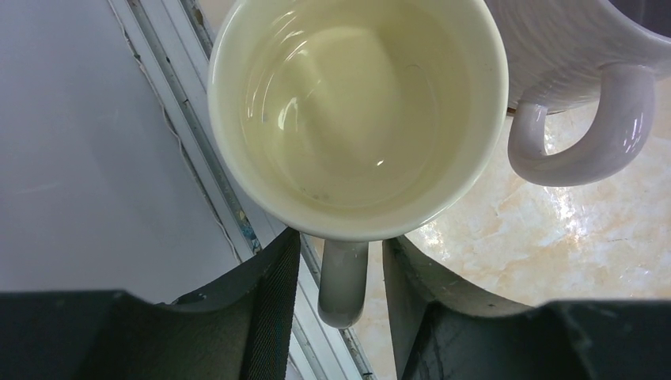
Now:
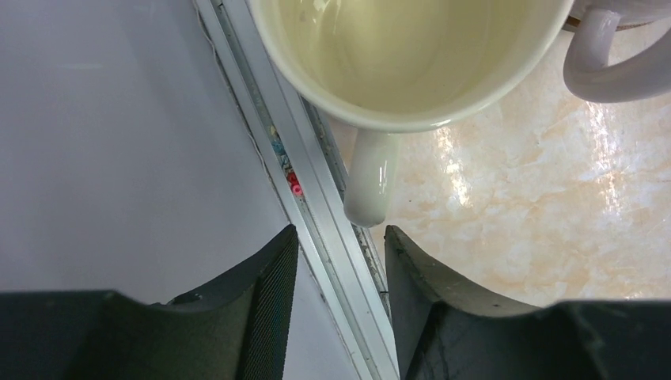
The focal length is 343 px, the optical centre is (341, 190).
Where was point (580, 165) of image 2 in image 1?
[538, 232]
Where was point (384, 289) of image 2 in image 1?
[368, 371]
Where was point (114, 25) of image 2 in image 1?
[78, 139]
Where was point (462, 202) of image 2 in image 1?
hidden
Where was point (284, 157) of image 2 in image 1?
[255, 241]
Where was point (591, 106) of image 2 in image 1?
hidden
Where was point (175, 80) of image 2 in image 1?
[140, 180]
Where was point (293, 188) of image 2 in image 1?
hidden
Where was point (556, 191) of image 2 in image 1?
[520, 257]
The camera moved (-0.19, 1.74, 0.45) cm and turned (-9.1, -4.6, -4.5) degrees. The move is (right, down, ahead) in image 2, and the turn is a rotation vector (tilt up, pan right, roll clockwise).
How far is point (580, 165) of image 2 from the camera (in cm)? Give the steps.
In image 1: (538, 232)
Lens distortion: small
With the camera's turn undone = (538, 232) rotated by (9.1, 4.6, 4.5) degrees = (572, 195)
Disparity in y = 195 - 165 = 30 px
Pixels from centre = 195 - 190 = 5 px
Depth = (focal length × move down - pixels from centre × move ahead) / disparity = (343 × 1.74 - 5 × 0.45) / 30 = (596.82 - 2.25) / 30 = 594.57 / 30 = 19.8 cm
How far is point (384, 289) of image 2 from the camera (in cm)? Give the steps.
In image 1: (368, 371)
Lens distortion: small
With the camera's turn undone = (368, 371) rotated by (9.1, 4.6, 4.5) degrees = (382, 310)
Disparity in y = 310 - 289 = 21 px
Pixels from centre = 310 - 190 = 120 px
Depth = (focal length × move down - pixels from centre × move ahead) / disparity = (343 × 1.74 - 120 × 0.45) / 21 = (596.82 - 54) / 21 = 542.82 / 21 = 25.8 cm
